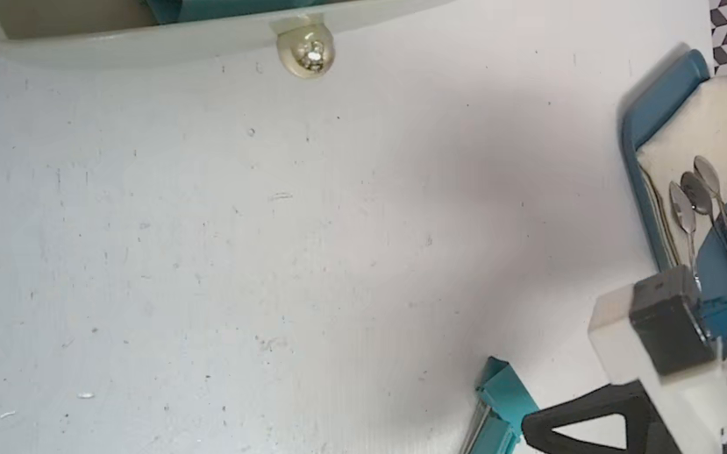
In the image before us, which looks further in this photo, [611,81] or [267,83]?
[611,81]

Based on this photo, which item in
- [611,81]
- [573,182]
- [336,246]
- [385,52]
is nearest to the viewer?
[336,246]

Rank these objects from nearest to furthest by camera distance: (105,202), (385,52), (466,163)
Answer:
(105,202) → (385,52) → (466,163)

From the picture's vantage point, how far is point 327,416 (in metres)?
0.325

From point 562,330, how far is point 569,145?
0.468ft

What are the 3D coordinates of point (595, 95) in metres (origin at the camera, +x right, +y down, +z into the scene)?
(0.214, -0.111, 0.500)

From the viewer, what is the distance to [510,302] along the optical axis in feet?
1.370

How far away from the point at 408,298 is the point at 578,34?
0.941ft

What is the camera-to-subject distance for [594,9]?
50.7 cm

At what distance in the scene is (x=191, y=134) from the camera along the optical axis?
0.935 ft

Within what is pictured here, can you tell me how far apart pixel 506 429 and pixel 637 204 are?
10.76 inches

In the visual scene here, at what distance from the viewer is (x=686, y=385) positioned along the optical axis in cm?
23.2

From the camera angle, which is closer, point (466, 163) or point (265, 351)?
point (265, 351)

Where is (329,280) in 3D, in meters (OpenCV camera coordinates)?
(-0.014, 0.026, 0.328)

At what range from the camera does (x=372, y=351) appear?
34.4 centimetres

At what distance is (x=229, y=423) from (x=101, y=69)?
0.506 ft

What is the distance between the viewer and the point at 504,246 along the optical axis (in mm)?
416

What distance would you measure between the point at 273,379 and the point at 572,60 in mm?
349

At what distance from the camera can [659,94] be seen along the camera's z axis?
0.550 metres

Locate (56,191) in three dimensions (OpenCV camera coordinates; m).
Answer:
(-0.113, -0.014, 0.254)

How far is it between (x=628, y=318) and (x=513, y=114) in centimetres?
22.8

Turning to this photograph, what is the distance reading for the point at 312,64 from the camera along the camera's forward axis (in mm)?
250

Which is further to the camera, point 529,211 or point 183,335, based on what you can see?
point 529,211
